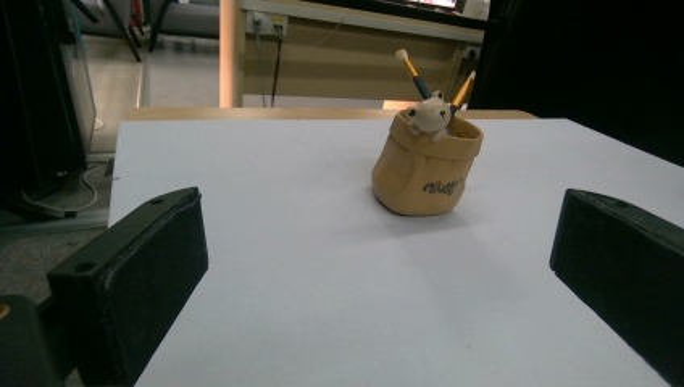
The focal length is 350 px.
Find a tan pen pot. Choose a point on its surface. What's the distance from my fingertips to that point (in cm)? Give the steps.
Where the fingertips would meet: at (373, 213), depth: about 11.2 cm
Tan pen pot: at (425, 166), depth: about 28.0 cm
Forward = object depth - fingertip depth = 28.0 - 11.2 = 16.8 cm
Right of the fingertips: about 5.7 cm
Down from the fingertips: about -2.7 cm
Total distance = sqrt(forward^2 + right^2 + down^2) = sqrt(16.8^2 + 5.7^2 + (-2.7)^2) = 17.9 cm
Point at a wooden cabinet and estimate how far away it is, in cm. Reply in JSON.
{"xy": [354, 55], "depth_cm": 165.3}
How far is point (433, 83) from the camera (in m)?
1.910
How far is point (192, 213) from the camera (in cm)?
8.8
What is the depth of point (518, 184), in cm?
40.4
